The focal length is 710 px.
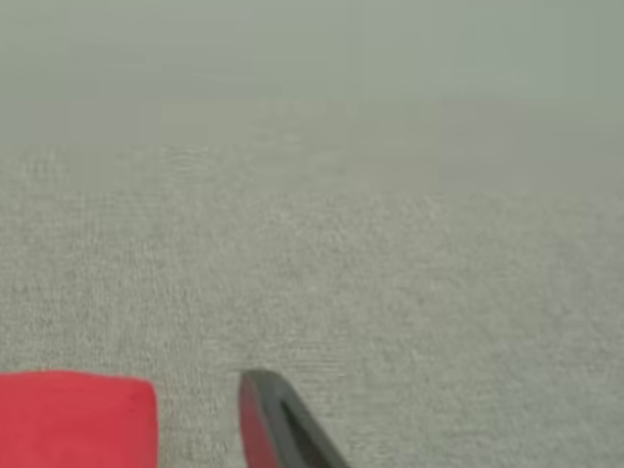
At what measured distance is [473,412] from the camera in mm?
236

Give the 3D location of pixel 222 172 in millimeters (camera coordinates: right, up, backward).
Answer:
(-40, 29, -339)

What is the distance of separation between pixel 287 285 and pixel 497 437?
8.5 centimetres

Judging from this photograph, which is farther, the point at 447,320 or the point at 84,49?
the point at 84,49

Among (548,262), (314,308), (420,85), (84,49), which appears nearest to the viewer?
(314,308)

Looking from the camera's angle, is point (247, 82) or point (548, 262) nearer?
point (548, 262)

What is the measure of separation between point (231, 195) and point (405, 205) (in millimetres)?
73

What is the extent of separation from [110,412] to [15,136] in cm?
22.2

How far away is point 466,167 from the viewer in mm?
378

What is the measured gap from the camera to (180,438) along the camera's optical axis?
0.658 feet

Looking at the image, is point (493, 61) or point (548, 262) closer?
point (548, 262)

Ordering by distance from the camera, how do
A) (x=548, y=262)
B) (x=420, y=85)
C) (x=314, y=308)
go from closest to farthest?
(x=314, y=308)
(x=548, y=262)
(x=420, y=85)

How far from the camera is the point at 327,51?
741mm

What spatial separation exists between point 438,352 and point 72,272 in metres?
0.128

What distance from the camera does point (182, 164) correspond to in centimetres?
34.3

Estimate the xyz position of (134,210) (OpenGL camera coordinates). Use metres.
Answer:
(-0.072, 0.011, -0.298)

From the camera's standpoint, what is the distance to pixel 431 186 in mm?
356

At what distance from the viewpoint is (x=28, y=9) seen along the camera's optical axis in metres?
0.634

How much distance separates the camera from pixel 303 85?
75.4cm

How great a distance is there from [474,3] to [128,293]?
59.1 cm

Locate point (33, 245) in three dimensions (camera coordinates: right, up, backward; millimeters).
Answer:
(-105, -2, -265)

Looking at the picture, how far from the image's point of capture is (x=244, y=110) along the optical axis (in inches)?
16.33

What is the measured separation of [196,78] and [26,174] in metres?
0.422
